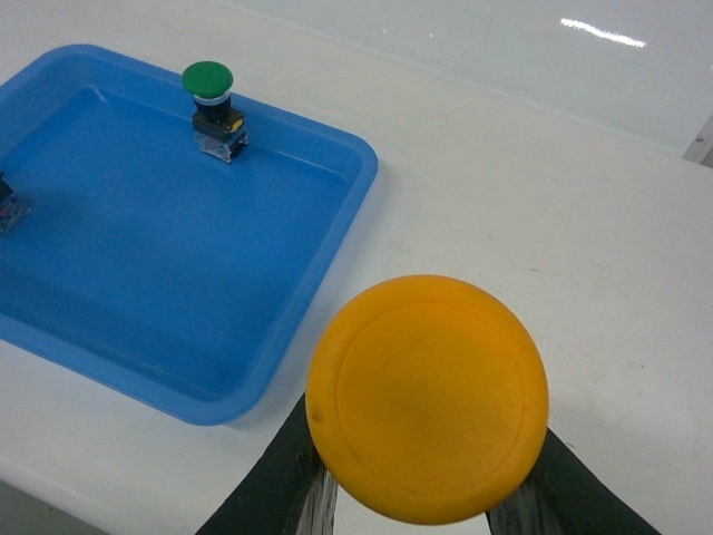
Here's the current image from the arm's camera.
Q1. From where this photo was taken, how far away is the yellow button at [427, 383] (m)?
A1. Somewhere near 0.069 m.

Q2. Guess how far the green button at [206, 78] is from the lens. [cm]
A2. 33.8 cm or so.

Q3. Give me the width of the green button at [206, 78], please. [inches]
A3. Looks like 1.5 in.

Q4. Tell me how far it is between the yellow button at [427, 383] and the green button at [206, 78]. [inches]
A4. ~13.5 in

